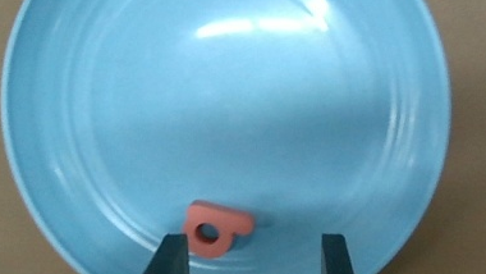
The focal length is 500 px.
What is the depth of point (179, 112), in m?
0.235
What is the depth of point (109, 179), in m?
0.236
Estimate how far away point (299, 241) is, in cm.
23.3
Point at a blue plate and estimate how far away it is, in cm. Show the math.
Pixel: (221, 45)
Edges: (19, 12), (433, 188)
Apparent size = √((433 − 19)² + (188 − 12)²) = 450 px
Real size ≈ 19.5 cm
Depth = focal length × real size ÷ apparent size = 500 × 19.5 ÷ 450 = 21.7 cm
